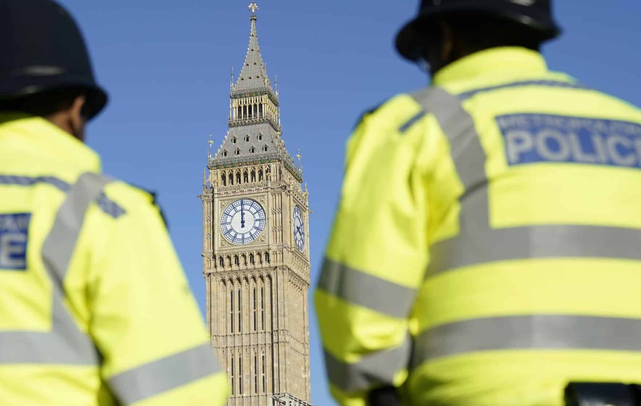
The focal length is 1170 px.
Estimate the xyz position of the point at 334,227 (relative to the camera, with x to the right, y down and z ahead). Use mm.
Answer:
(37, 65, 3086)

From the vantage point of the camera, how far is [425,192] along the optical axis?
2991mm

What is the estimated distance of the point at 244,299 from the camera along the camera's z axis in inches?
2794

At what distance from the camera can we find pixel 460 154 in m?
2.97

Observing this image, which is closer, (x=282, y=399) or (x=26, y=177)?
(x=26, y=177)

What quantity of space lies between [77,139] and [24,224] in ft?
1.59

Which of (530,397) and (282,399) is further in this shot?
(282,399)

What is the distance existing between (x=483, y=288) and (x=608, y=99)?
27.3 inches

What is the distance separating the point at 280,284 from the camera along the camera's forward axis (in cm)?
6999

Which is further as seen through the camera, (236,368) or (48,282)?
(236,368)

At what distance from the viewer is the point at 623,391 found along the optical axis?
2.72m

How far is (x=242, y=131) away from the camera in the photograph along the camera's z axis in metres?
72.5

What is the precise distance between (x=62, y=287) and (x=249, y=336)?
224 feet

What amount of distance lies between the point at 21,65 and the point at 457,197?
1.33 m

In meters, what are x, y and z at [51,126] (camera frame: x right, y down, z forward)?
(-0.78, -0.22, 3.36)

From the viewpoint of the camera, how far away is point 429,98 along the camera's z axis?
3.09 m

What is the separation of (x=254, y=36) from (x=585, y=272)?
73.4 m

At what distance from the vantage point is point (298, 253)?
238ft

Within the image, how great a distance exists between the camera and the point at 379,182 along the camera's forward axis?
2.97 meters

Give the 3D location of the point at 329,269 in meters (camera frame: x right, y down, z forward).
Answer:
(0.02, 0.17, 3.04)

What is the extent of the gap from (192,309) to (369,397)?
0.53 meters
